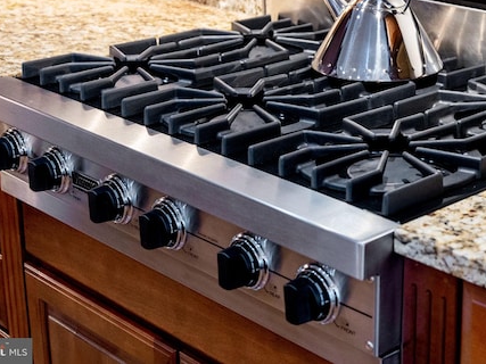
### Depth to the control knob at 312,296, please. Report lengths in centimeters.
Roughly 172.2 centimeters.

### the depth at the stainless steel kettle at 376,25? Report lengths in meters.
It's 2.059 meters away.

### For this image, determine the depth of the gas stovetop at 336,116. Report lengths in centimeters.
I'd estimate 198.7 centimeters.

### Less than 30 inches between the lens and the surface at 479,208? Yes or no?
no

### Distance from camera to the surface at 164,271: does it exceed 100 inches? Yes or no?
no

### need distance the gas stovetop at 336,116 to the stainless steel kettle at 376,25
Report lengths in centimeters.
Straight line: 15.8 centimeters.

